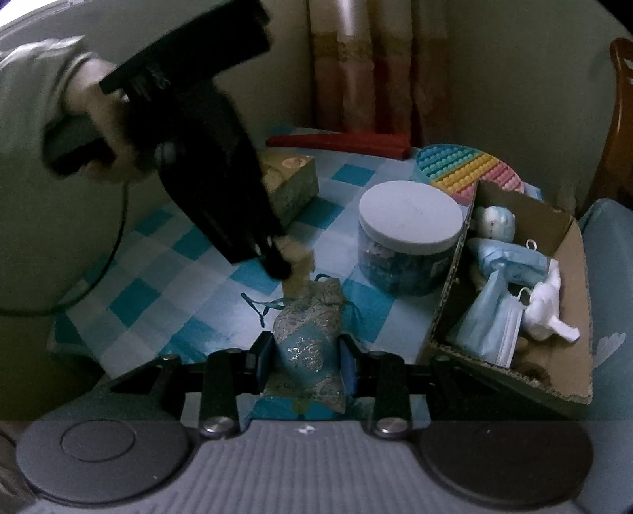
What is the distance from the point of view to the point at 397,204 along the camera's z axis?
0.252 m

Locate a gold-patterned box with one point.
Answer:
(293,178)

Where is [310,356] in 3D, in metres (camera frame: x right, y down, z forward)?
(0.001, 0.041, 0.138)

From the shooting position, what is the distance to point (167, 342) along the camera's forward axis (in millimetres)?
251

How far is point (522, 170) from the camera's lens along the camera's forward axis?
2.852 feet

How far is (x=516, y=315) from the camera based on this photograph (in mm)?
189

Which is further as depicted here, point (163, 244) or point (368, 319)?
point (163, 244)

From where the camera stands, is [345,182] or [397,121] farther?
[397,121]

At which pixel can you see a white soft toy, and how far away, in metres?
(548, 312), 0.189 metres

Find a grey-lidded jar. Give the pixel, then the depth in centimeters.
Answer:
(410, 214), 24.1 centimeters

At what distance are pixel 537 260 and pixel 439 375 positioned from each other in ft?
0.727

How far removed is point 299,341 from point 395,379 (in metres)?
0.066

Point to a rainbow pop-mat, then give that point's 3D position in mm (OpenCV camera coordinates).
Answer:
[467, 168], at (258, -167, 409)

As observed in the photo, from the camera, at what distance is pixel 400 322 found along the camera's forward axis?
248 millimetres

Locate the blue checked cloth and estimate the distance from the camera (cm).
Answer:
(158, 253), 34.2 cm

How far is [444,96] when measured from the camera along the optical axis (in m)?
0.805

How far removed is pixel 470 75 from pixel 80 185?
1.154m

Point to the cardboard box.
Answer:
(447,301)

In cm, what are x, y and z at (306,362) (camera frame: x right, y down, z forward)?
(-0.1, 4.3, 13.6)

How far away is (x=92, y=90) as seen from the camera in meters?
0.102

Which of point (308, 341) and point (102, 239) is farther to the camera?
point (102, 239)

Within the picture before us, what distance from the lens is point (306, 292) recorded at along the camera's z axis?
0.559ft

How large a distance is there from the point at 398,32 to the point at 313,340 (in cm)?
66.2
